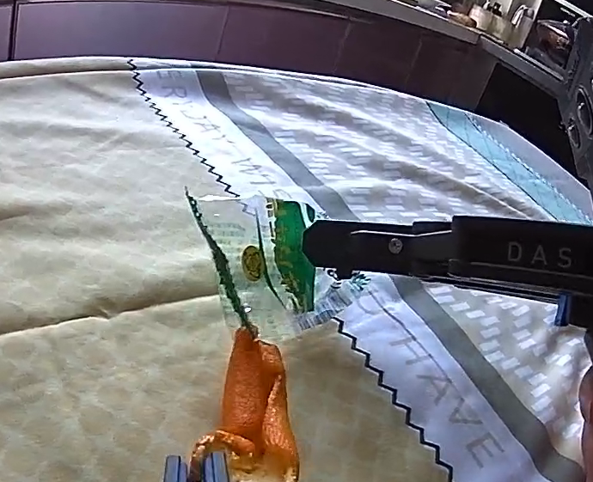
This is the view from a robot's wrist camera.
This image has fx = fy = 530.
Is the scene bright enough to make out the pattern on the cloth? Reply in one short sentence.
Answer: Yes, the scene is bright enough to see the cloth's pattern clearly.
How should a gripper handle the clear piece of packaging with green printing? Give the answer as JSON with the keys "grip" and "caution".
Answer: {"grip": "pinch it firmly by an edge", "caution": "it is thin and flexible, so it may bend or slip"}
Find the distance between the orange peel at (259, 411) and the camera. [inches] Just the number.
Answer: 6.0
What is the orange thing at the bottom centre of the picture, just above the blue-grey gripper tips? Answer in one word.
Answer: Peel
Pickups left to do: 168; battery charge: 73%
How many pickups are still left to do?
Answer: 168 pickups
